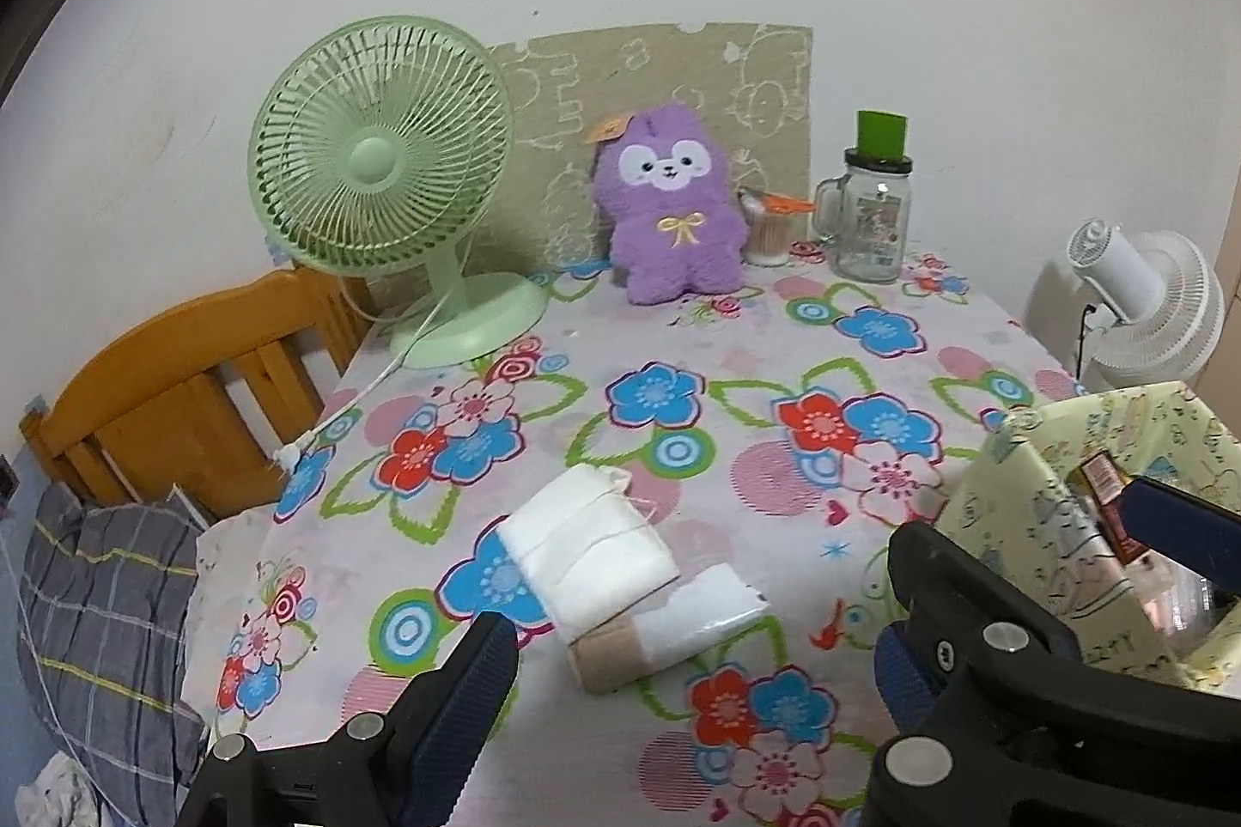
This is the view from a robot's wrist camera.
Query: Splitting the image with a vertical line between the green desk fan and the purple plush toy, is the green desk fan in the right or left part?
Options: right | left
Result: left
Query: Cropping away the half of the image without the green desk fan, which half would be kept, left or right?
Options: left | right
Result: left
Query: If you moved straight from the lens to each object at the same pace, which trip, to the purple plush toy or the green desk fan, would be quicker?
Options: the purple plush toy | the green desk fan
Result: the green desk fan
